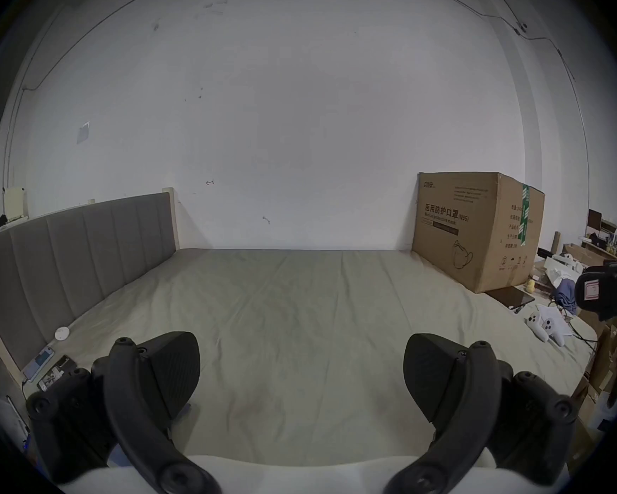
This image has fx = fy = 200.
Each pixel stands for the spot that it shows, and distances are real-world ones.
Euclidean the spot at pixel 321,398–the spot at pixel 374,408:
0.10 metres
the spot at pixel 219,268 or the spot at pixel 374,408 in front:
The spot at pixel 374,408
the spot at pixel 321,398 z-depth:
0.30 metres
depth gap the spot at pixel 426,179 vs the spot at pixel 300,356:
0.61 metres
distance from camera to the spot at pixel 227,185:
1.04 metres
distance camera to the spot at pixel 152,293:
0.58 metres
